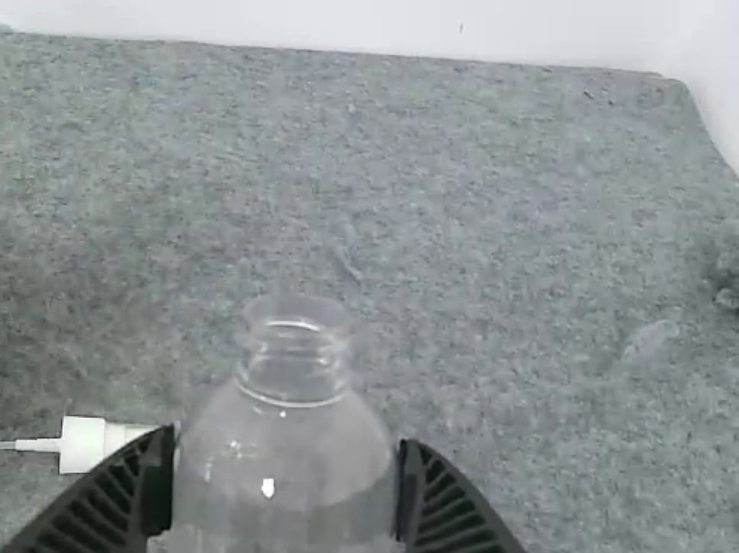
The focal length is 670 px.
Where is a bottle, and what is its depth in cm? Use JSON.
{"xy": [284, 476], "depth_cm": 12.1}
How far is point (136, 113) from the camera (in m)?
0.414
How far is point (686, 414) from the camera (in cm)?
35.0
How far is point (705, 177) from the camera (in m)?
0.479
